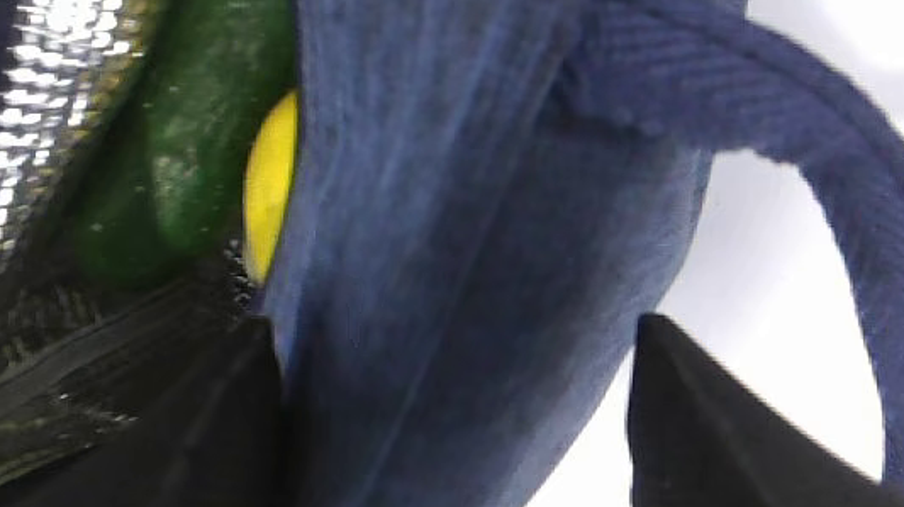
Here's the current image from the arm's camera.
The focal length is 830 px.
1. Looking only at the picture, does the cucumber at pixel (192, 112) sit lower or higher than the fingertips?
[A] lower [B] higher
B
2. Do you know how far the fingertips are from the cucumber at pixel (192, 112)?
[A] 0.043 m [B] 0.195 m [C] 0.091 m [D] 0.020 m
C
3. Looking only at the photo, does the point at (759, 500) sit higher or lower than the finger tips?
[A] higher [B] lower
B
